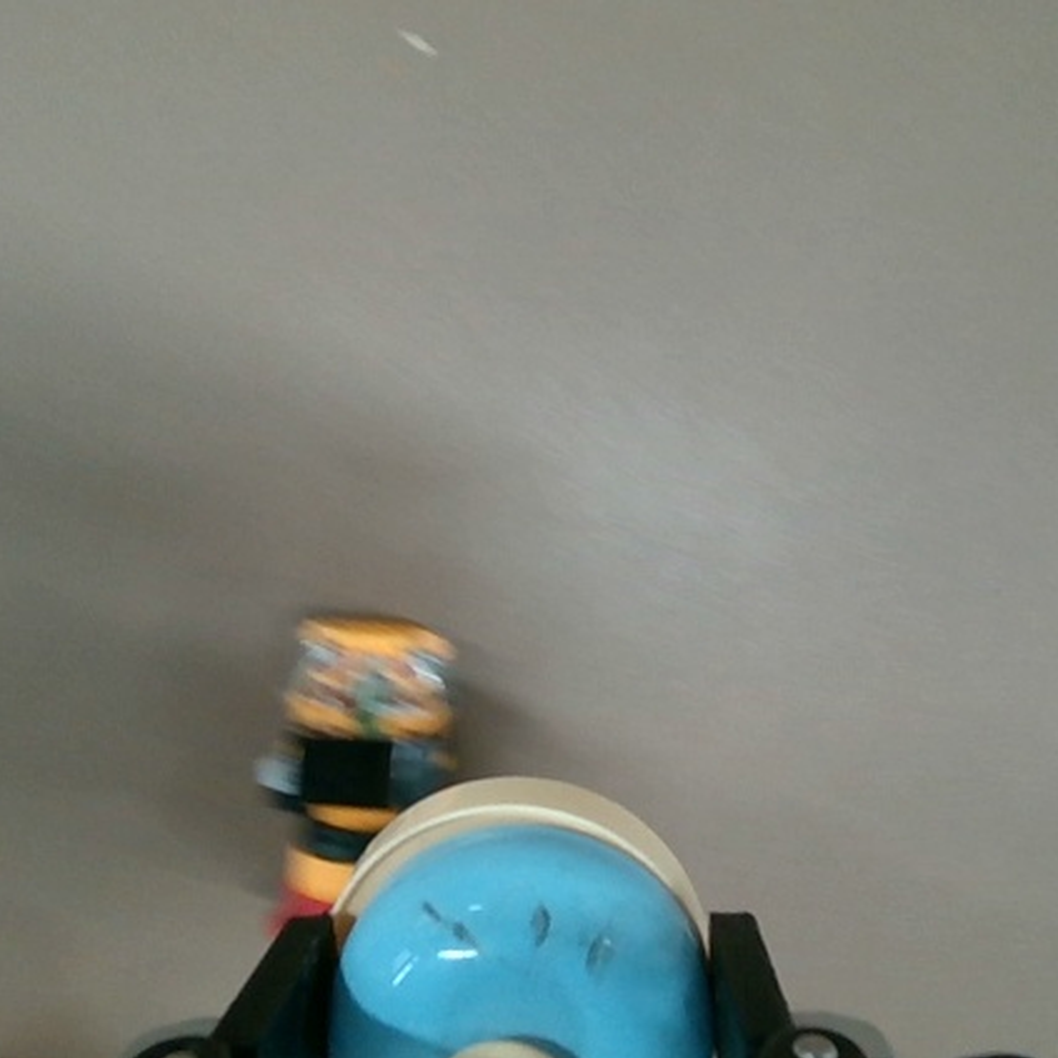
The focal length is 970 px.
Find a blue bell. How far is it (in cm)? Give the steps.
Pixel: (518, 1006)
Edges: (333, 989), (709, 989)
Size in the image = 709 - 333 = 376 px
Real size ≈ 5.3 cm
Depth = focal length × real size / size in the image = 970 × 5.3 / 376 = 13.7 cm
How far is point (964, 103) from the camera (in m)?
0.239
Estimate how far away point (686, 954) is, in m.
0.138
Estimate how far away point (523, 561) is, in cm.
24.2
